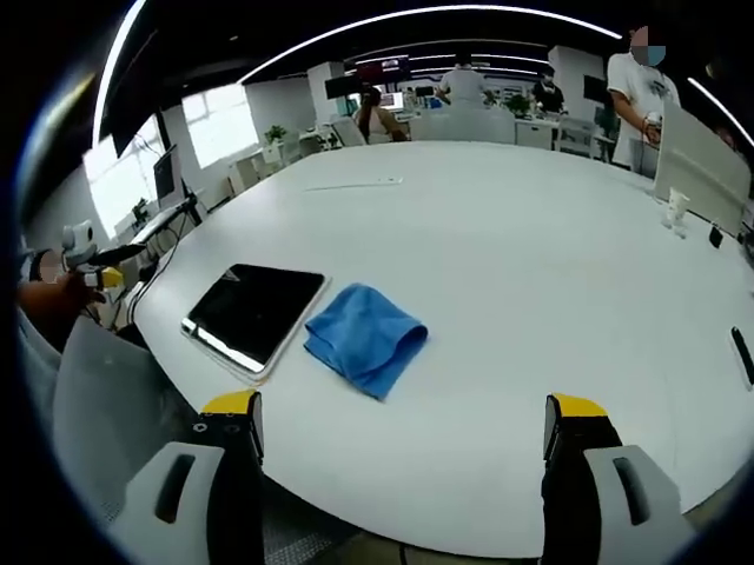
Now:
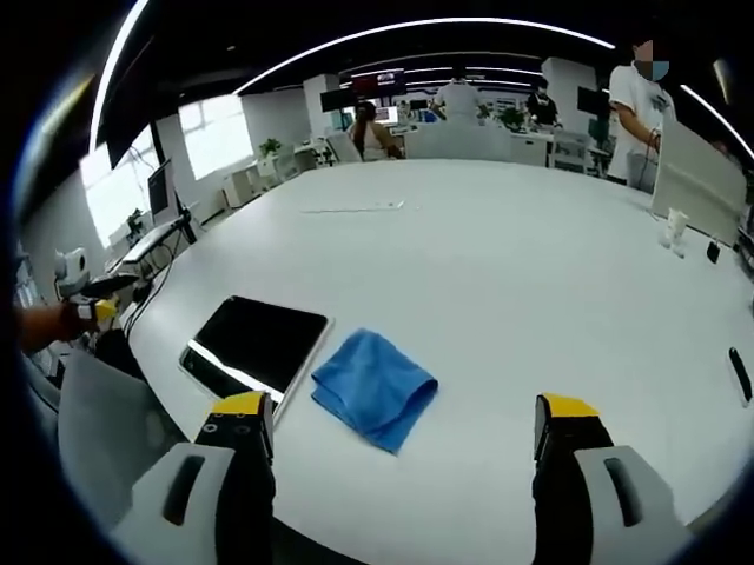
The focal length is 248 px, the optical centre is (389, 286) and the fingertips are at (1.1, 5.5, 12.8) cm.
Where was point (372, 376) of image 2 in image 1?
[364, 323]
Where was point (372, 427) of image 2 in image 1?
[360, 372]
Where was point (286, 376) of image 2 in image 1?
[282, 332]
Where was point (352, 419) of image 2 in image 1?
[341, 364]
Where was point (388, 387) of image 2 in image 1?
[379, 335]
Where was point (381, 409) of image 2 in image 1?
[370, 354]
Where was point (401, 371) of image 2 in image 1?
[391, 319]
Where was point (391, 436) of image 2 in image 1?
[379, 381]
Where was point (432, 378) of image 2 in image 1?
[421, 325]
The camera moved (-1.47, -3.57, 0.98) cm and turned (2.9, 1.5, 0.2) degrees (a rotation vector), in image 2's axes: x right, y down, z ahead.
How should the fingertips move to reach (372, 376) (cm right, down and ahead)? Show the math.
In image 1: (364, 323)
Lens distortion: too large to triangulate
Depth by eye ≈ 21.4 cm
Right of the camera ≈ -1.6 cm
Down from the camera ≈ 8.2 cm
Offset = (right, down, depth) - fingertips = (-1.6, 8.2, 21.4) - (1.1, 5.5, 12.8) = (-2.7, 2.7, 8.6) cm
Would the fingertips close on that exact spot? no
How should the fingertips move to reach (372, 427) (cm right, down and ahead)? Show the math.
In image 1: (360, 372)
Lens distortion: too large to triangulate
Depth by eye ≈ 18.0 cm
Right of the camera ≈ -1.4 cm
Down from the camera ≈ 11.6 cm
Offset = (right, down, depth) - fingertips = (-1.4, 11.6, 18.0) - (1.1, 5.5, 12.8) = (-2.5, 6.1, 5.2) cm
Would the fingertips close on that exact spot? no
